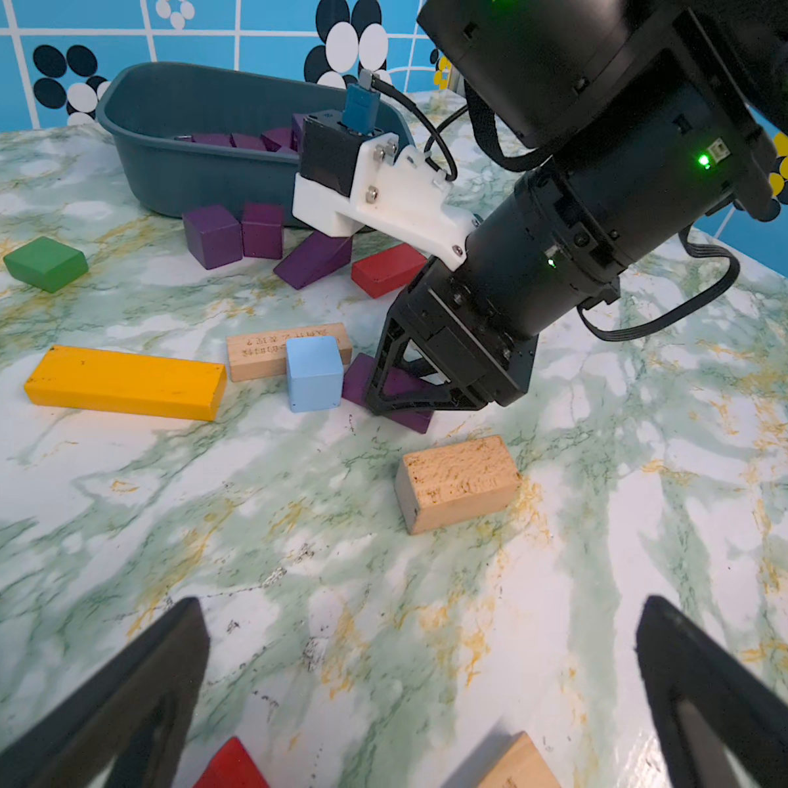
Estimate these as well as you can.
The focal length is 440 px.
If the image is split into two equal columns numbered 0 and 1 from the right, which holds the cube seen at 44,264, column 0 or column 1? Return JSON.
Answer:
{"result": "column 1"}
Which way should the gripper drift, left or right, to bump into the cube seen at 44,264? Return JSON.
Answer:
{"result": "left"}
Treating the picture as a map oriented with south at the top, which is further south: the cube seen at 44,264 or the tan block seen at 455,482? Return JSON.
Answer:
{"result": "the cube"}
